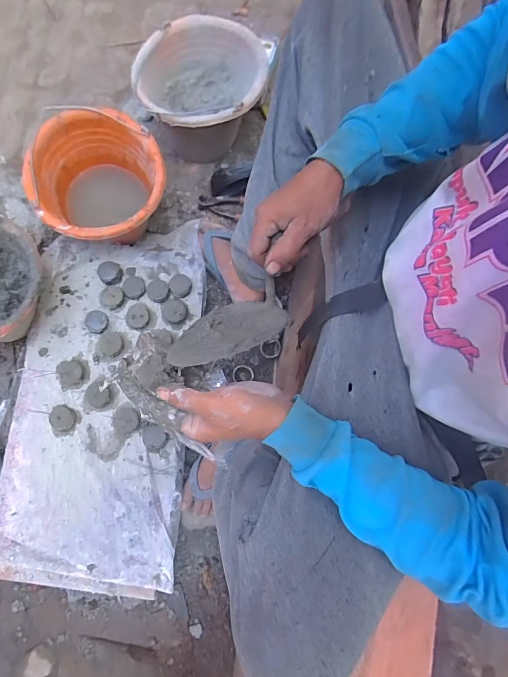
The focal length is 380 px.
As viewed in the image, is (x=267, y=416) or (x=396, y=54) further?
(x=396, y=54)

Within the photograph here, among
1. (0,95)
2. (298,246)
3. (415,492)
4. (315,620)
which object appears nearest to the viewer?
(315,620)

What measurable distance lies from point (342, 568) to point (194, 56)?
3.219 ft

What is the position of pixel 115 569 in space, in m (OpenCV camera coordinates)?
(-0.242, 0.407, 0.594)

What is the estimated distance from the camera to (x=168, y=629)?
0.630 metres

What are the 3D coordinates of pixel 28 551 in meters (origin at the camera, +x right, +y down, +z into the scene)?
(-0.394, 0.375, 0.583)

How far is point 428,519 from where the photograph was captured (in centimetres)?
33.5

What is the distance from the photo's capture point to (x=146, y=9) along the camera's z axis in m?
1.038

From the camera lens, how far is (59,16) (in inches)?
40.20

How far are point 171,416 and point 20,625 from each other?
2.007 feet

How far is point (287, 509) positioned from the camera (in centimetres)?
36.8

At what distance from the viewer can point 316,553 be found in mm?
341

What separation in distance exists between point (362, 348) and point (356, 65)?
35.2 cm

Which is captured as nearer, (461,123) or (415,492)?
(415,492)

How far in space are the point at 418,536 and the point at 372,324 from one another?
22.7cm

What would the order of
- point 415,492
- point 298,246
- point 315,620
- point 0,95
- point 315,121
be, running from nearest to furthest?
point 315,620
point 415,492
point 298,246
point 315,121
point 0,95

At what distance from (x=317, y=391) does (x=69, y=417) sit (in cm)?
46.9

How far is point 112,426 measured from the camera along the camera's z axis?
66.7cm

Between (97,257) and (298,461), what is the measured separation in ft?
2.014

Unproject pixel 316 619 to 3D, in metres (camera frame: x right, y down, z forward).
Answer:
(0.053, 0.242, 0.304)

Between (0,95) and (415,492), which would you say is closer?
(415,492)

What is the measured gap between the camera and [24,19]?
1016 millimetres

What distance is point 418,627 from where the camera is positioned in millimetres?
521
